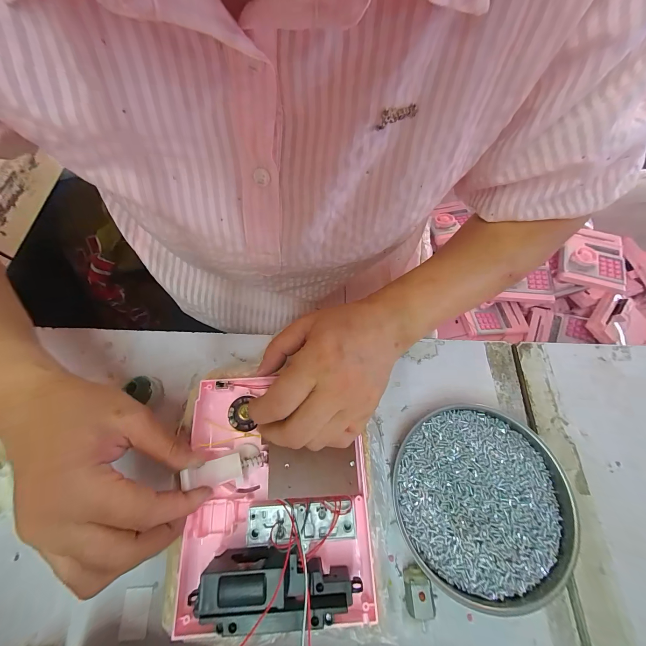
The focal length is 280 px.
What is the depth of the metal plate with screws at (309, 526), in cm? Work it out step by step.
Edge pixels: (246, 530), (355, 523)
Actual span ≈ 7.8 cm
Span in pixels = √((355 - 246)² + (530 - 523)²) = 109 px
Distance from the camera = focal length × actual span / span in pixels = 280 × 7.8 / 109 = 20.0 cm
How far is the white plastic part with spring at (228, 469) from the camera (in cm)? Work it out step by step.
Edge pixels: (181, 470), (261, 467)
Actual span ≈ 5.9 cm
Span in pixels = √((261 - 181)² + (470 - 467)²) = 80 px
Distance from the camera = focal length × actual span / span in pixels = 280 × 5.9 / 80 = 20.6 cm
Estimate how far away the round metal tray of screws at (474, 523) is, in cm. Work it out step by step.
Edge pixels: (483, 406), (483, 613)
Actual span ≈ 16.6 cm
Span in pixels = 613 - 406 = 207 px
Distance from the camera = focal length × actual span / span in pixels = 280 × 16.6 / 207 = 22.5 cm
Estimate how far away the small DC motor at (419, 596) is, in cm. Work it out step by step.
Edge pixels: (414, 563), (422, 621)
Actual span ≈ 4.3 cm
Span in pixels = √((422 - 414)² + (621 - 563)²) = 59 px
Distance from the camera = focal length × actual span / span in pixels = 280 × 4.3 / 59 = 20.4 cm
